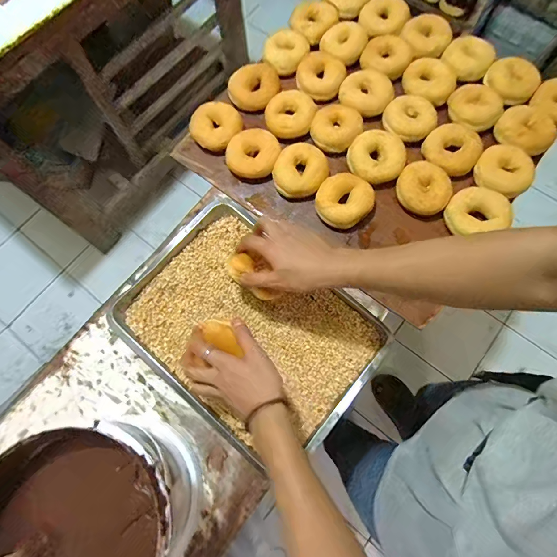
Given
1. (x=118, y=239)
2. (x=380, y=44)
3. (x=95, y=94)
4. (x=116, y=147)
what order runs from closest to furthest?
(x=380, y=44)
(x=95, y=94)
(x=116, y=147)
(x=118, y=239)

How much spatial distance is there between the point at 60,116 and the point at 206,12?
0.68m

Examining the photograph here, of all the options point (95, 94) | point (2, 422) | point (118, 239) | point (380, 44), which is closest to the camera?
point (2, 422)

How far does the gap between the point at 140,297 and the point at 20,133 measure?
2.702ft

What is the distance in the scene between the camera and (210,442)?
1.815 ft

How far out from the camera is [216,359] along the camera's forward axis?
457 mm

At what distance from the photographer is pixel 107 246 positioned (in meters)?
1.53

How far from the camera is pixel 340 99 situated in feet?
2.31

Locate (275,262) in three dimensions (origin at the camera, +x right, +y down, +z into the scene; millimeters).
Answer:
(-5, -21, 487)

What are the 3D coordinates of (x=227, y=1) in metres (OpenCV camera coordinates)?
(-0.186, -1.007, 1.317)

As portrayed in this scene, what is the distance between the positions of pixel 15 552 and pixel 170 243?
43.8 centimetres

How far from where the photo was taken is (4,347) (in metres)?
1.50

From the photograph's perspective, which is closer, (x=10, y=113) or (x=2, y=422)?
(x=2, y=422)

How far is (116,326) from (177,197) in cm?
112.5

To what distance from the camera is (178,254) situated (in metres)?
0.62

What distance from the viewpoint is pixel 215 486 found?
534 mm

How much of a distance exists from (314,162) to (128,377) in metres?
0.49

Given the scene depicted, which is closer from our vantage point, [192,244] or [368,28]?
[192,244]

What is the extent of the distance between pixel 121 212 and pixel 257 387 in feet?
4.31

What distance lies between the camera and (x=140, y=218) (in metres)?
1.56

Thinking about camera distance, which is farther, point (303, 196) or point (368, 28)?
point (368, 28)

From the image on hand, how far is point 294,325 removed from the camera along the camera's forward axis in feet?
1.90

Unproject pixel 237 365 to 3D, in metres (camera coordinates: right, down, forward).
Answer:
(-0.051, 0.107, 0.448)
